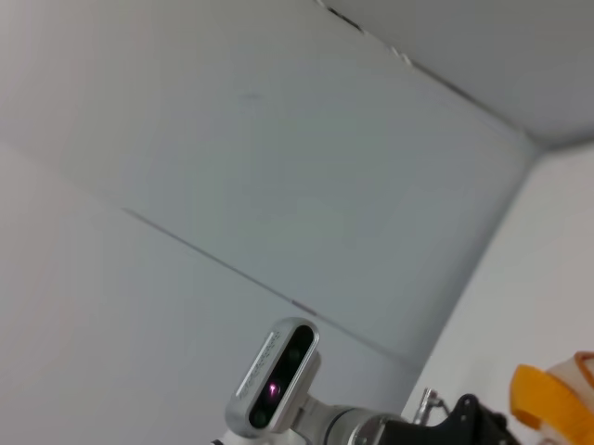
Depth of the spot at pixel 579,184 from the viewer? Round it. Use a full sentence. The spot at pixel 579,184 has a depth from the camera of 73 centimeters.
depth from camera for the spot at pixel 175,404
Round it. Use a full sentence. In this image, the depth of the spot at pixel 175,404 is roughly 82 centimeters.
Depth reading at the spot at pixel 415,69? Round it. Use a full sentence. From the lens, the spot at pixel 415,69 is about 85 centimeters away.
